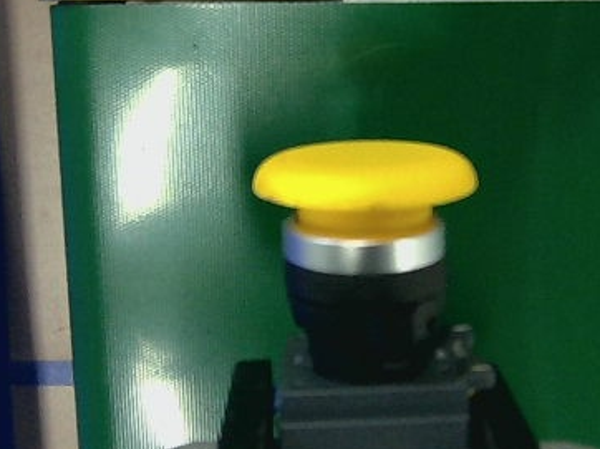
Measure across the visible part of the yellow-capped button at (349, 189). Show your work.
Actual size ≈ 4.2 cm
Endpoints: (254, 189), (474, 189)
Apparent size = 474 - 254 = 220 px
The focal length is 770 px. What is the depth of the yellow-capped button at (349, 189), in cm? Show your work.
Depth = focal length * actual size / apparent size = 770 * 4.2 / 220 = 14.7 cm
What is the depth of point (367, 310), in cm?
13.1
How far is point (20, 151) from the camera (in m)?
0.280
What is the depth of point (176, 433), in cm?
22.2
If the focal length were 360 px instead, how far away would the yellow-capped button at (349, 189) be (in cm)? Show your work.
Depth = focal length * actual size / apparent size = 360 * 4.2 / 220 = 6.9 cm
